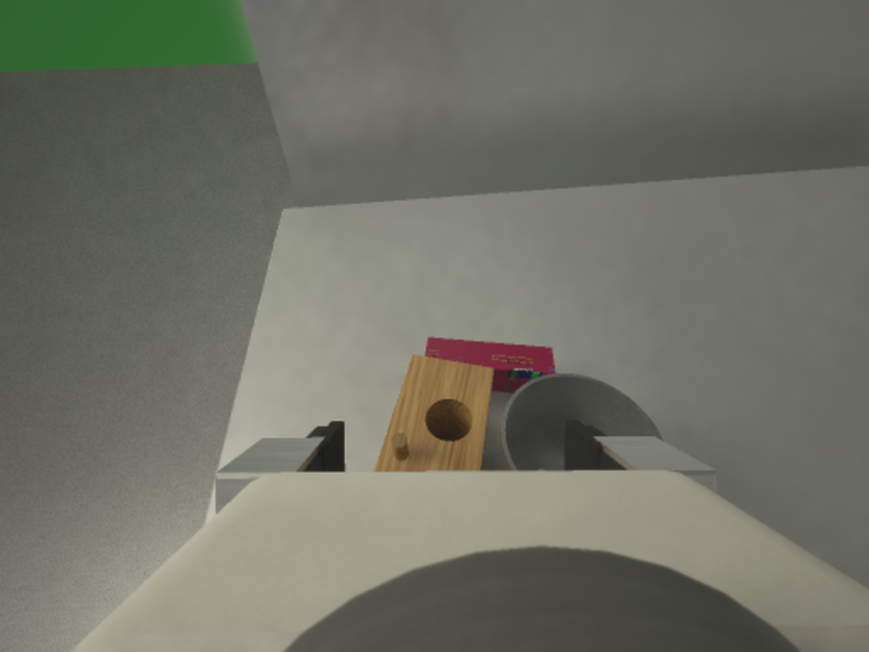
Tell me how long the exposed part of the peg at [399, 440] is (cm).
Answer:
1.7
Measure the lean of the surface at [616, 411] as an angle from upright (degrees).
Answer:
1
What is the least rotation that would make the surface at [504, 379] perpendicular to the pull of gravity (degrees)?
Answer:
90
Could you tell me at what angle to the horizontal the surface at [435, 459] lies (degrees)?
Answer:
0
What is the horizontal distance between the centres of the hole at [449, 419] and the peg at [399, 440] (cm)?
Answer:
3.4
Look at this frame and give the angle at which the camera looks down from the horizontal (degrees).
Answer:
47
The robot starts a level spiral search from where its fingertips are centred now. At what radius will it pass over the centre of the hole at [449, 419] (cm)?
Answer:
4.7
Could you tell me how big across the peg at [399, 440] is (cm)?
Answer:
0.8
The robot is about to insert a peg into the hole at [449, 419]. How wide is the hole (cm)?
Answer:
2.8
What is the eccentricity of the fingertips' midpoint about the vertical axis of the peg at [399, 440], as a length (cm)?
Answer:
3.6
